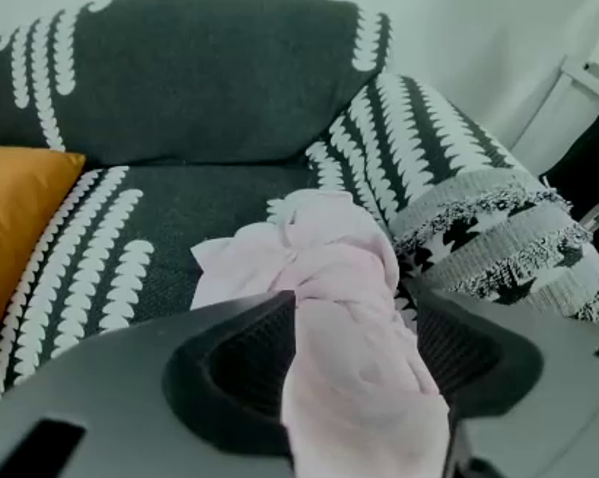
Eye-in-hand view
### Now determine: the spot at pixel (420, 190) or the spot at pixel (542, 241), which is farther from the camera?
the spot at pixel (420, 190)

### At which pixel can you see the seat, and how far away, in centimeters? If it isn't there, say unknown.
(179, 197), 34.9 centimetres

